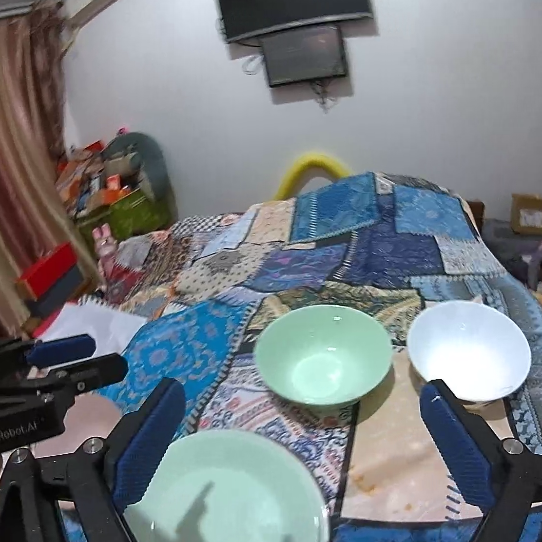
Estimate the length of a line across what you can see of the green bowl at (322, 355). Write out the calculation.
Physical span: about 14.5 cm
Edge pixels: (253, 356), (392, 356)
Apparent span = 392 - 253 = 139 px
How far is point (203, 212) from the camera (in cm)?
177.3
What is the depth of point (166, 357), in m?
0.417
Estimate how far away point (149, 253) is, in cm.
102.8
